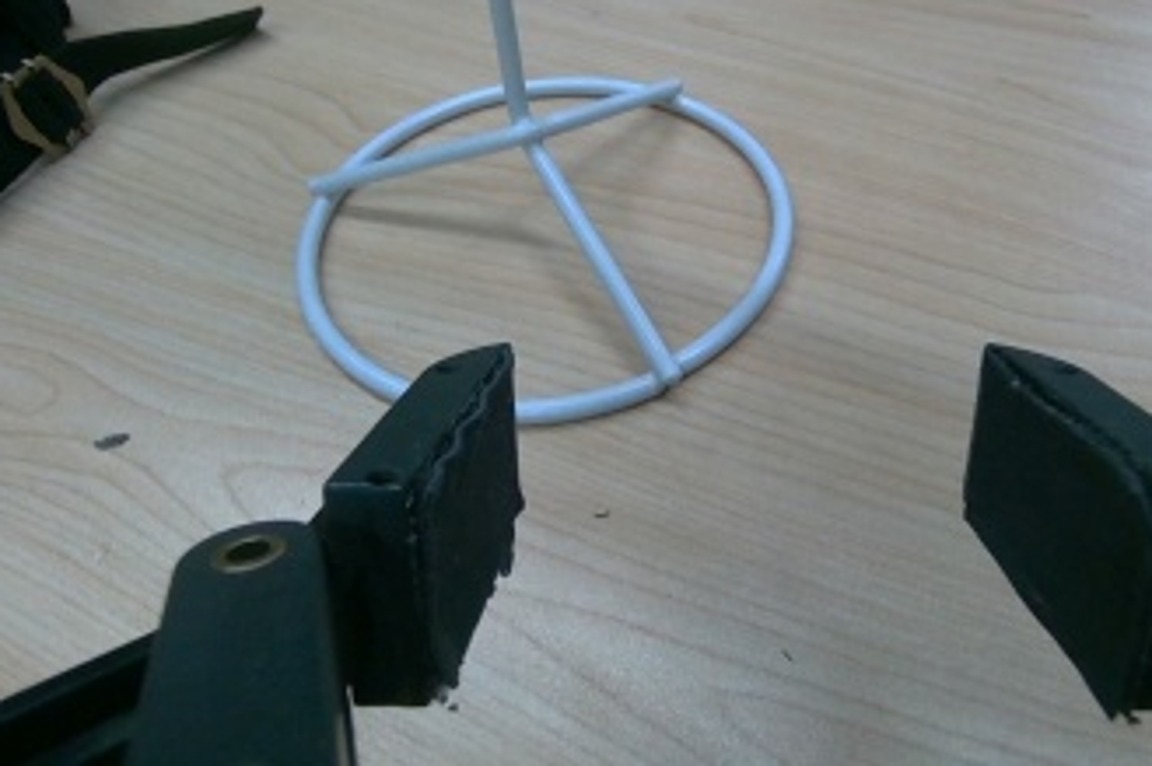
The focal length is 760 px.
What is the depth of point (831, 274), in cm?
20.2
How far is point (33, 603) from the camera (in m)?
0.15
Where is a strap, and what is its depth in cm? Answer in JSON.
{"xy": [36, 124], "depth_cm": 23.3}
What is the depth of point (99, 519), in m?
0.16
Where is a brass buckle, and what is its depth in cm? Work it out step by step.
Location: (36, 64)
Edge pixels: (10, 124), (82, 88)
Span in the image = √((82 - 10)² + (124 - 88)²) = 80 px
Actual span ≈ 2.4 cm
Depth = focal length × actual span / span in the image = 760 × 2.4 / 80 = 22.8 cm
